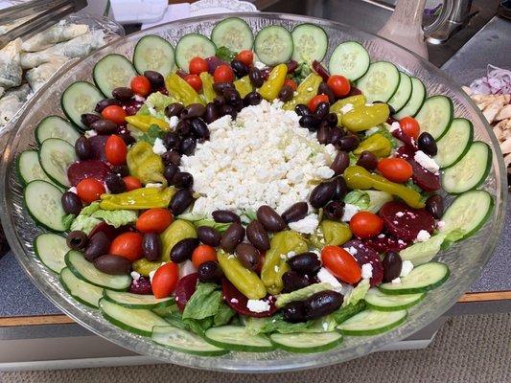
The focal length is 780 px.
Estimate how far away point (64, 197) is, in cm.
59.1
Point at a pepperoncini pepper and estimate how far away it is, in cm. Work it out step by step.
Pixel: (381, 185)
Edge pixels: (344, 171), (423, 202)
Size in the image = √((423 - 344)² + (202 - 171)²) = 85 px
Actual size ≈ 6.5 cm
Depth = focal length · actual size / size in the image = 780 · 6.5 / 85 = 59.6 cm
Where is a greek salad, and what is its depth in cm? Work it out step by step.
Pixel: (251, 190)
Edge pixels: (25, 190), (489, 193)
Size in the image = √((489 - 25)² + (193 - 190)²) = 464 px
Actual size ≈ 35.6 cm
Depth = focal length · actual size / size in the image = 780 · 35.6 / 464 = 59.8 cm
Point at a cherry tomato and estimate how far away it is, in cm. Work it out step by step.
Pixel: (341, 264)
Edge pixels: (323, 248), (360, 280)
Size in the image = √((360 - 323)² + (280 - 248)²) = 49 px
Actual size ≈ 3.3 cm
Depth = focal length · actual size / size in the image = 780 · 3.3 / 49 = 52.5 cm
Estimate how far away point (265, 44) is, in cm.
75.0
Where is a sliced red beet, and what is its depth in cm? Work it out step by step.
Pixel: (406, 220)
Edge pixels: (379, 213), (433, 228)
Size in the image = √((433 - 379)² + (228 - 213)²) = 56 px
Actual size ≈ 4.3 cm
Depth = focal length · actual size / size in the image = 780 · 4.3 / 56 = 59.9 cm
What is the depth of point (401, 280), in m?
0.548
